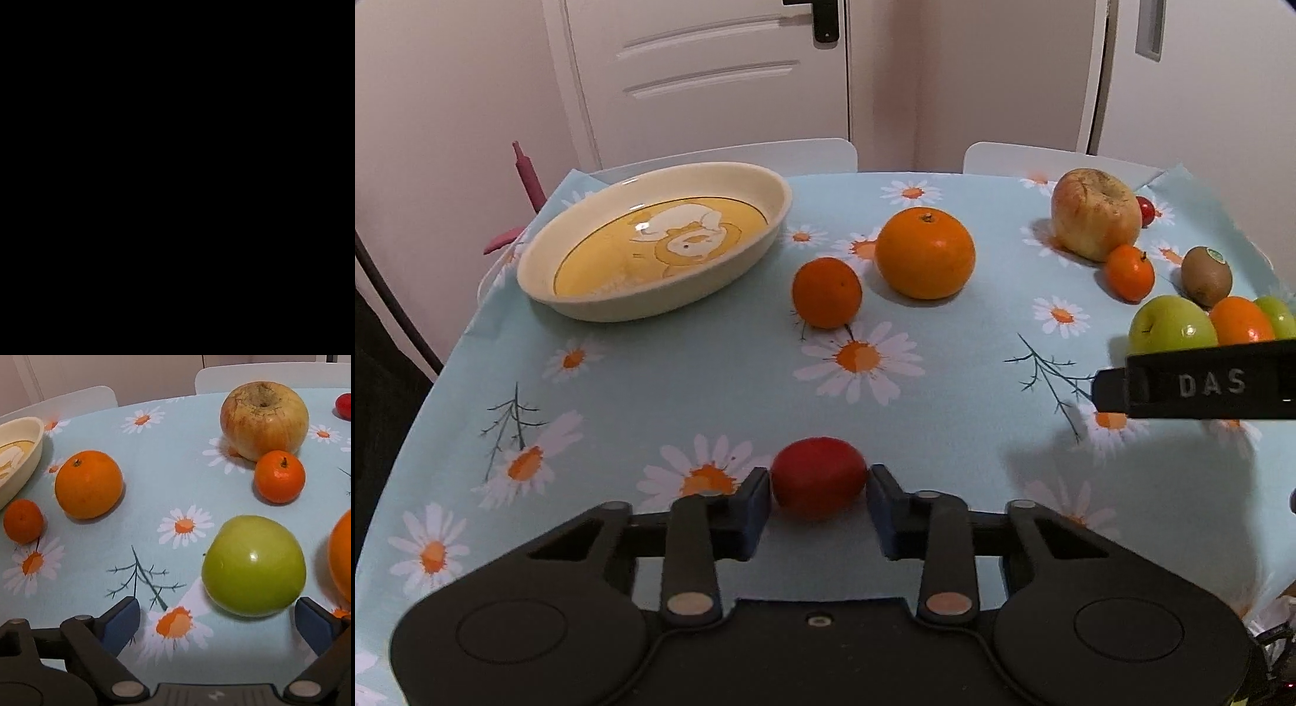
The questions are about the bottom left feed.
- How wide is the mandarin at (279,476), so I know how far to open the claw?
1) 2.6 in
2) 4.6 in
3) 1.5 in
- 3
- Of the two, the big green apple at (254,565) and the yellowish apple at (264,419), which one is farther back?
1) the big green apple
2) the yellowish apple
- 2
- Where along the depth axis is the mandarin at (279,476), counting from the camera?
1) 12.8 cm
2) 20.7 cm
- 2
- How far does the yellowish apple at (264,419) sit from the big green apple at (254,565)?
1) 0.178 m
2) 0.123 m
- 2
